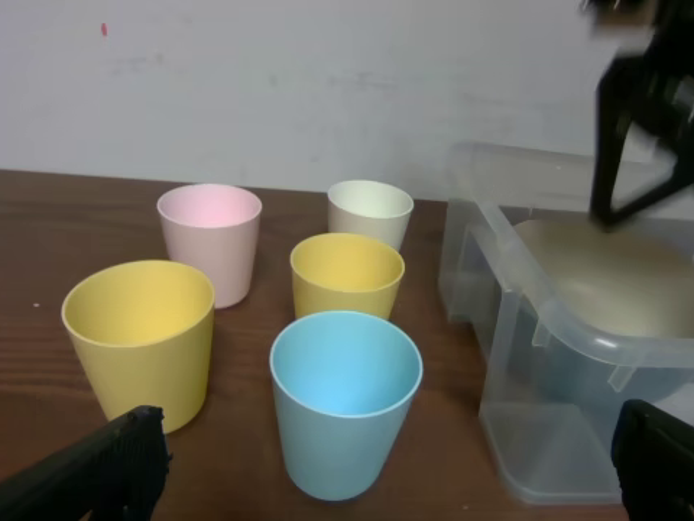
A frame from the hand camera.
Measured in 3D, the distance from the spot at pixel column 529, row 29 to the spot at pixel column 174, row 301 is 0.481 meters.
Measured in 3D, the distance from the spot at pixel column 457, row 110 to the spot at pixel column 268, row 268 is 0.306 meters.
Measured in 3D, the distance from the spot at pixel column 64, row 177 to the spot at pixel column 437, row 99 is 0.452 meters.
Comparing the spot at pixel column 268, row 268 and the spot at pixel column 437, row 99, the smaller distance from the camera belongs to the spot at pixel column 268, row 268.
